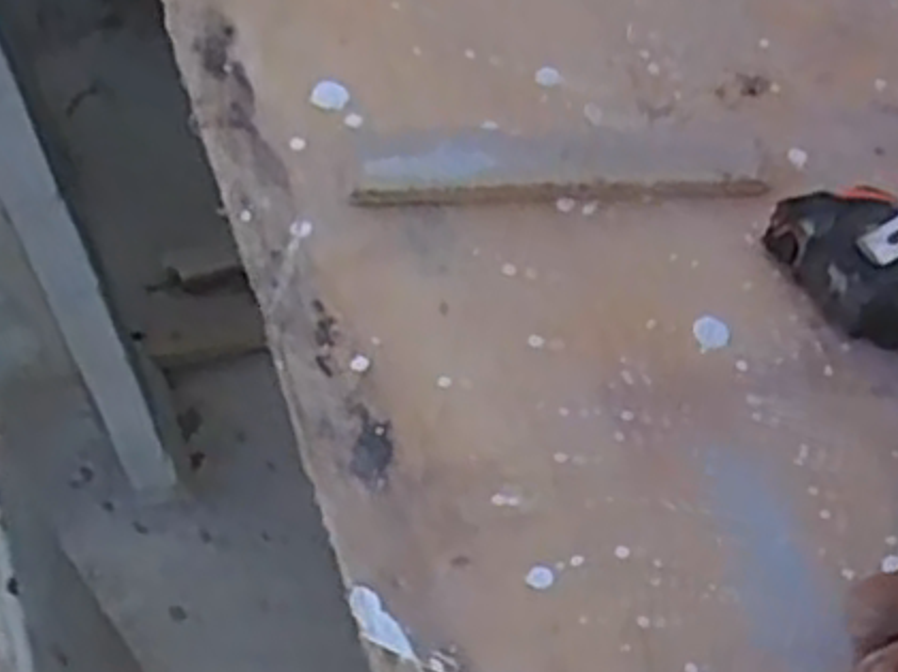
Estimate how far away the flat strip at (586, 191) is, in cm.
68.1
